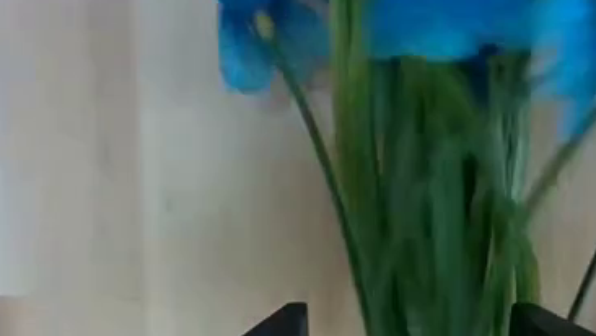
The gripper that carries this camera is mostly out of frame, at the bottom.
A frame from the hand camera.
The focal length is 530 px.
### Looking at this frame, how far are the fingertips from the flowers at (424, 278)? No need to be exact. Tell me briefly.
Close to 1 cm.

